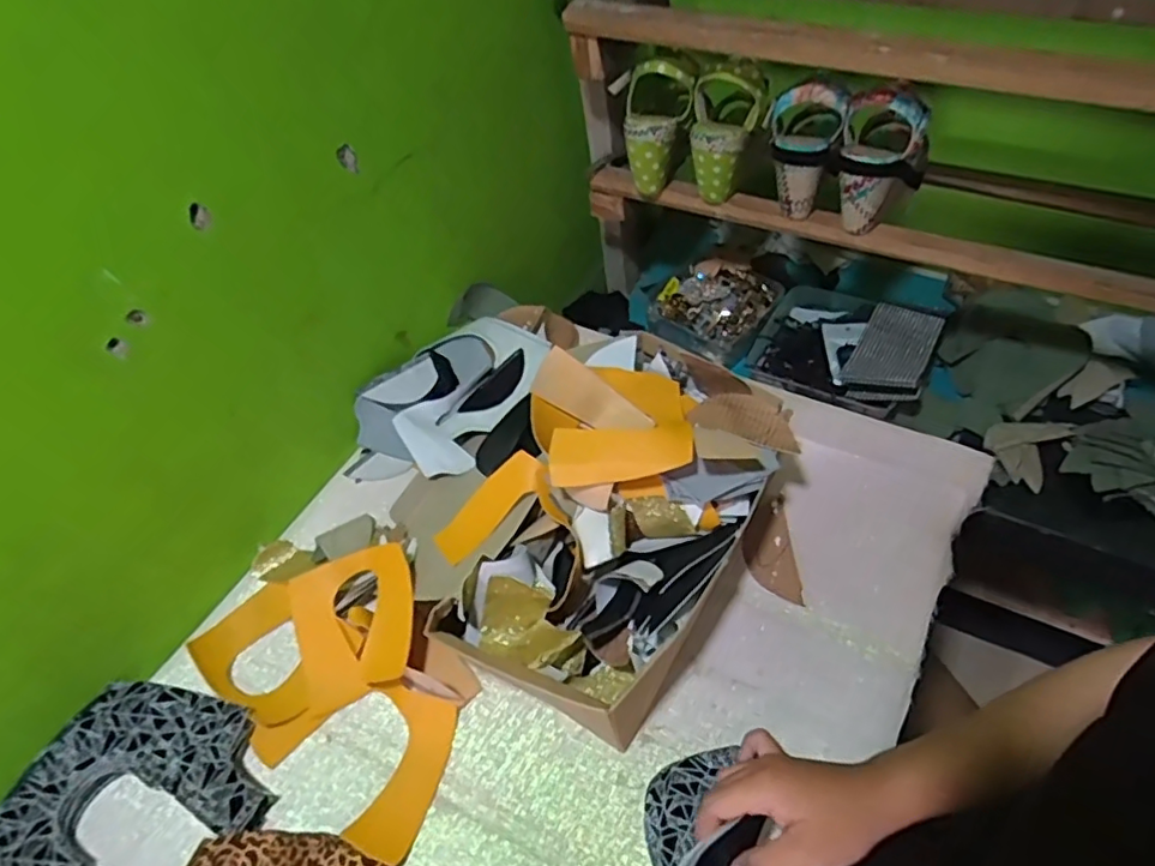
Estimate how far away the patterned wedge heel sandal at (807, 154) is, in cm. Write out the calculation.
Edges: (834, 82), (783, 214)
True size ≈ 15.4 cm
Size in the image = √((834 − 783)² + (214 − 82)²) = 142 px
Focal length ≈ 680 px
Distance = focal length × true size ÷ size in the image = 680 × 15.4 ÷ 142 = 73.7 cm
